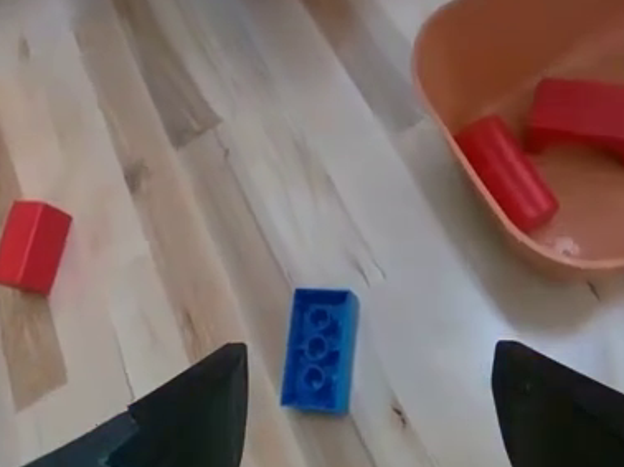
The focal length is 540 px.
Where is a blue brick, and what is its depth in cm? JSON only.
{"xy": [317, 349], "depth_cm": 29.2}
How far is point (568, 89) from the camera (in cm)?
27.0
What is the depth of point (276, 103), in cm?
36.8
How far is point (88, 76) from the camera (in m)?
0.438
